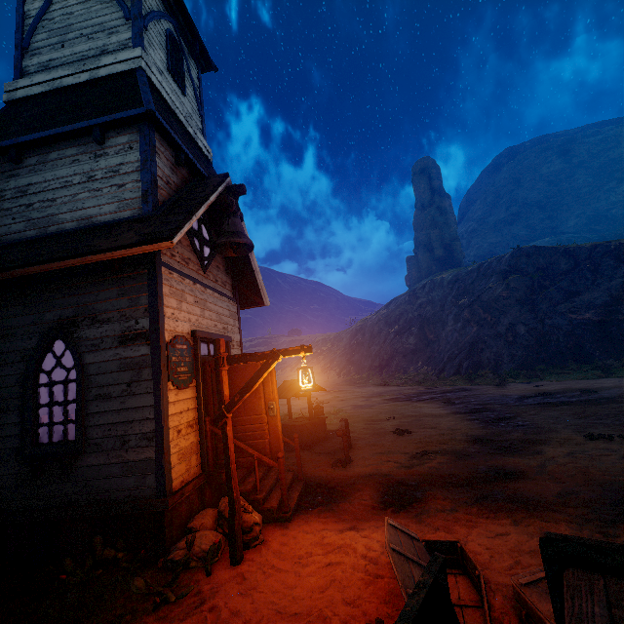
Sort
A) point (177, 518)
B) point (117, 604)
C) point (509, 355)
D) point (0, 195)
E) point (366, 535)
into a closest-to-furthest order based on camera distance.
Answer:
1. point (117, 604)
2. point (366, 535)
3. point (177, 518)
4. point (0, 195)
5. point (509, 355)

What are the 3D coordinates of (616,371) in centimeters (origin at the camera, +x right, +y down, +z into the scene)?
(1724, 339, 1766)

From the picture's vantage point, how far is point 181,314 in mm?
6297

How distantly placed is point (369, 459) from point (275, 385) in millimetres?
4233

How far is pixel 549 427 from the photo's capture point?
948 cm

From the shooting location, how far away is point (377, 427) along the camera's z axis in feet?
41.0

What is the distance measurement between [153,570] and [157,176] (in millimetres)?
6879

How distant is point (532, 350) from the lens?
24.6 metres

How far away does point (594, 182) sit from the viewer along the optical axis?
7581 cm

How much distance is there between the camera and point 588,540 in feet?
5.41

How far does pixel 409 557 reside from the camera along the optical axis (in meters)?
3.48

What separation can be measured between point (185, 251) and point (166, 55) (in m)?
5.82

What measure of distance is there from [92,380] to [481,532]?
673 centimetres

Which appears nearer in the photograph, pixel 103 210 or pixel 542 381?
pixel 103 210

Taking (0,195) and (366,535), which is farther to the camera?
(0,195)

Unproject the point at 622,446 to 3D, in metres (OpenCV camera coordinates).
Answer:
(7.16, 3.09, 7.19)

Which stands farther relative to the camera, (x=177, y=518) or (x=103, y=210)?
(x=103, y=210)

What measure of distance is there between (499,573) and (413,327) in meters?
40.4

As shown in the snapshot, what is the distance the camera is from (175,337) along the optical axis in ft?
19.2

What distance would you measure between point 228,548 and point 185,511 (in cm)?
107

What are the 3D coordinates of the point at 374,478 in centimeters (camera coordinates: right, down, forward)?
(147, 389, 730)

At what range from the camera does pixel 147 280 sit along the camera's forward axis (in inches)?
220

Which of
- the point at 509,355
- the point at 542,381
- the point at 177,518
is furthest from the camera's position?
the point at 509,355
